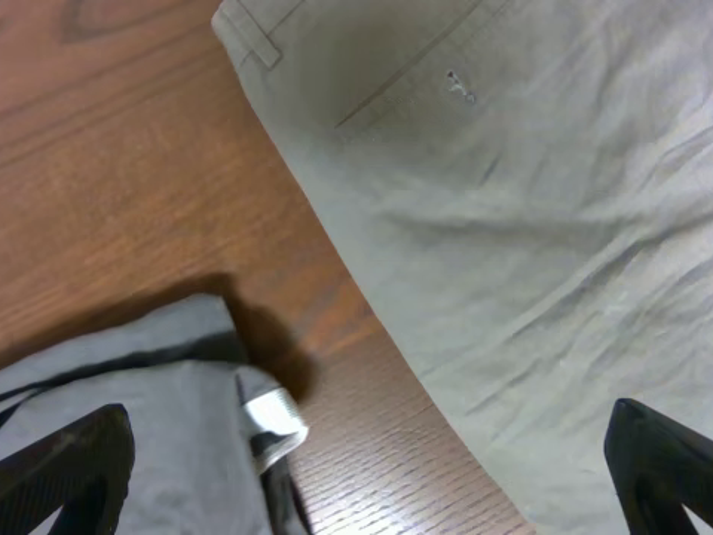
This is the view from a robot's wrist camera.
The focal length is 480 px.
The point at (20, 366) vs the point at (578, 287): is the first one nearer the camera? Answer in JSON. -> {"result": false}
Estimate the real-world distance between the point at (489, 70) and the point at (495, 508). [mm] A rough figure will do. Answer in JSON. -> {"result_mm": 240}
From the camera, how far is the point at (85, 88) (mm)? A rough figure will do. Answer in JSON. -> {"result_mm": 300}
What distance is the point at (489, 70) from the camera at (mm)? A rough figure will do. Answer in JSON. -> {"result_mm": 255}
